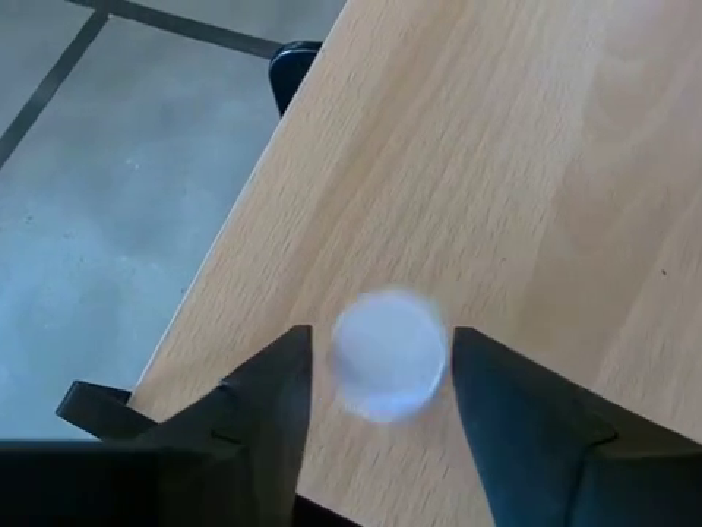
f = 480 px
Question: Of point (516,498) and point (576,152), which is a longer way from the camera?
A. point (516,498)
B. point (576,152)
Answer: B. point (576,152)

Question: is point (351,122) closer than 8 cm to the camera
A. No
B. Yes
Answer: A. No

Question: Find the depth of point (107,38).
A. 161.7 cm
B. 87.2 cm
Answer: A. 161.7 cm

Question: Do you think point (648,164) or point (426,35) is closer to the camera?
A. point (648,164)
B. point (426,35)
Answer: A. point (648,164)

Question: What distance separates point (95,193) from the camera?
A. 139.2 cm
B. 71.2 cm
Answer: A. 139.2 cm

